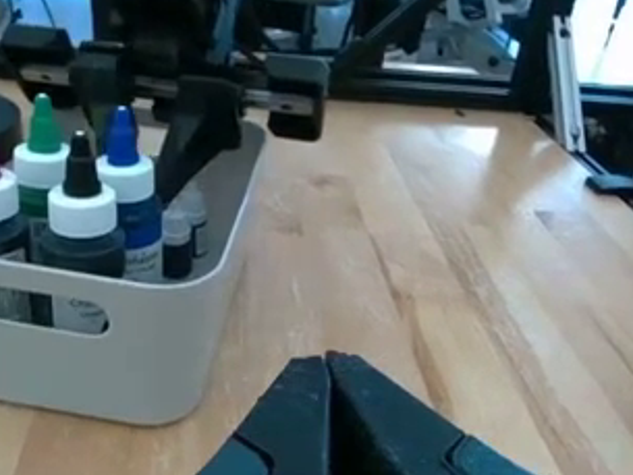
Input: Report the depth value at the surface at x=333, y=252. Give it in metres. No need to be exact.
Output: about 0.46 metres
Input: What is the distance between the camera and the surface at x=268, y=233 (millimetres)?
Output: about 469 millimetres
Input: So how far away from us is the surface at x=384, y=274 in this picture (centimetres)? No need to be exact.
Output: about 44 centimetres
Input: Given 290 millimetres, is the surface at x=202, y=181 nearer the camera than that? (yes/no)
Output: no
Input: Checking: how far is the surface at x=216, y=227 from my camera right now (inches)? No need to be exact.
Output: about 17 inches
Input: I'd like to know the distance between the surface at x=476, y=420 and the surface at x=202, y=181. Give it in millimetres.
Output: about 212 millimetres
